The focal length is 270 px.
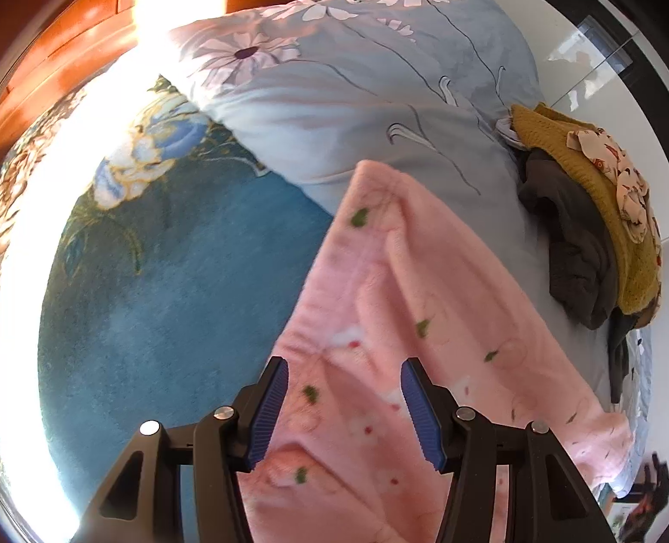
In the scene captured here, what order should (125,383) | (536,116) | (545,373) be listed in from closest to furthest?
(125,383), (545,373), (536,116)

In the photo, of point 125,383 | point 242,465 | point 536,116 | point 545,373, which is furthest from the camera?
point 536,116

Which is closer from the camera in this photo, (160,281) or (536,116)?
(160,281)

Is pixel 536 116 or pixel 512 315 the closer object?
pixel 512 315

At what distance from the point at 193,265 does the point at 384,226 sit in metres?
0.16

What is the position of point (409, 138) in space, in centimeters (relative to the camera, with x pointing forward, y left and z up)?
(24.3, -7.6, 13.8)

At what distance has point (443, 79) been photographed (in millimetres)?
331

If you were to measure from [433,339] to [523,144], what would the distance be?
371mm

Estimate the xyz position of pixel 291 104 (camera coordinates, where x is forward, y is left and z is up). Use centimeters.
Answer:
(20.9, 4.0, 15.5)

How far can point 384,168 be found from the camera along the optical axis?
0.18 m

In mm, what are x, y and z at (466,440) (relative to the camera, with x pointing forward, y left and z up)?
(58, -38, -48)

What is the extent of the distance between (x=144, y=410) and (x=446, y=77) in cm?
59.5

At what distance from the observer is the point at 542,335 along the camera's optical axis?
20.0cm

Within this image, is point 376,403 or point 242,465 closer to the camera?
point 242,465

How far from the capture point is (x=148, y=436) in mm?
54

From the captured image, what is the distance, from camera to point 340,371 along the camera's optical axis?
0.19 meters

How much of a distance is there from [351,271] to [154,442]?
0.16 metres

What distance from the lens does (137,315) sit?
0.581 feet

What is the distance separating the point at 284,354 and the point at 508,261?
24.2 centimetres

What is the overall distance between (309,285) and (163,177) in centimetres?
19.6

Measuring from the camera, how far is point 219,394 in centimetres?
17.6

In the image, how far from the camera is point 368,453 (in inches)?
6.36

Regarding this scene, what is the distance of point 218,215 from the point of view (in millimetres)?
226
